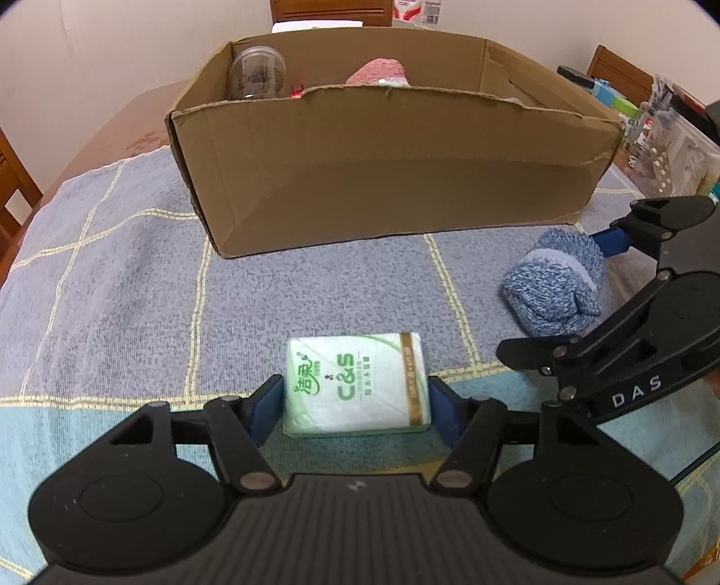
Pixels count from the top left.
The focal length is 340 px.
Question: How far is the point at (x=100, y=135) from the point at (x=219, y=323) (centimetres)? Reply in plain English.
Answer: Roughly 50.4 centimetres in a straight line.

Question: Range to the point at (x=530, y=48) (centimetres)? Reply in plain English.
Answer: Maybe 89.3 centimetres.

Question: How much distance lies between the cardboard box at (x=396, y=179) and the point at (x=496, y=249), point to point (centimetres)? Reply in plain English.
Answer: Looks like 9.3 centimetres.

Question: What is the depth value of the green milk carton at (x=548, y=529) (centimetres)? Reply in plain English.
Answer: This image doesn't seem to have a green milk carton in it.

